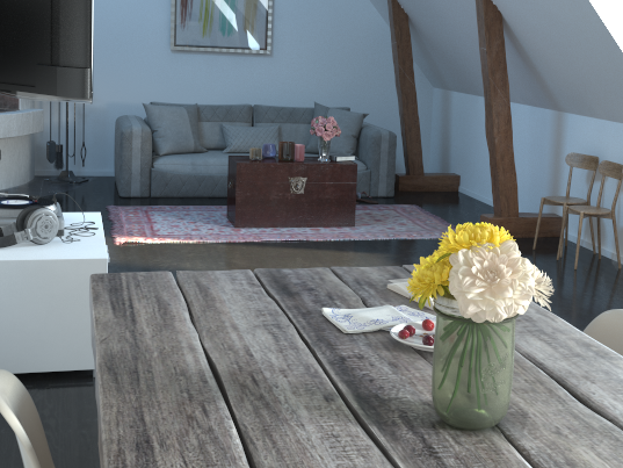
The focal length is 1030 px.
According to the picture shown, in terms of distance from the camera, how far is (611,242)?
277 inches

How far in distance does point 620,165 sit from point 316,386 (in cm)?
514

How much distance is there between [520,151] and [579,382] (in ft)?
21.7

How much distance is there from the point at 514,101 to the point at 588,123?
133 cm

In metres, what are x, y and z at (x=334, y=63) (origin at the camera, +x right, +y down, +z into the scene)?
(0.23, -1.72, 10.32)

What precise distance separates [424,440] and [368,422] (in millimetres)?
124

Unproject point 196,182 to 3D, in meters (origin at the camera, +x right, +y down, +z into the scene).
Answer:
(-0.98, -0.44, 8.95)

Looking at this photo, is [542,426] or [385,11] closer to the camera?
[542,426]

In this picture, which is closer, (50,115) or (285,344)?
(285,344)

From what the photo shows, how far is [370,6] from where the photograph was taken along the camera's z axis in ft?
33.7

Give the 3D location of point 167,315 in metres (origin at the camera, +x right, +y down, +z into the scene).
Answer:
(-0.34, 0.19, 2.51)

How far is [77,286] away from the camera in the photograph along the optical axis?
4326 mm

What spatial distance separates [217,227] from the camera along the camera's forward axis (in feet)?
25.3

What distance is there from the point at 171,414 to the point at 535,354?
33.2 inches

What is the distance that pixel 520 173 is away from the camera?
8.52 metres

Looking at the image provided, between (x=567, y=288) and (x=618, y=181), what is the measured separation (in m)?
0.96

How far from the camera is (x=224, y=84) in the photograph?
10.1 metres

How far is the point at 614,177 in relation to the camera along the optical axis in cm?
675

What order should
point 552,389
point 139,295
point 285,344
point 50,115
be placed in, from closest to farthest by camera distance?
point 552,389, point 285,344, point 139,295, point 50,115

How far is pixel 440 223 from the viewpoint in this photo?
26.8ft

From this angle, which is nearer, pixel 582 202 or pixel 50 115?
pixel 582 202

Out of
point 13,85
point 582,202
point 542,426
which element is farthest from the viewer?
point 582,202

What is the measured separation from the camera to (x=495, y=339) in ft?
5.81
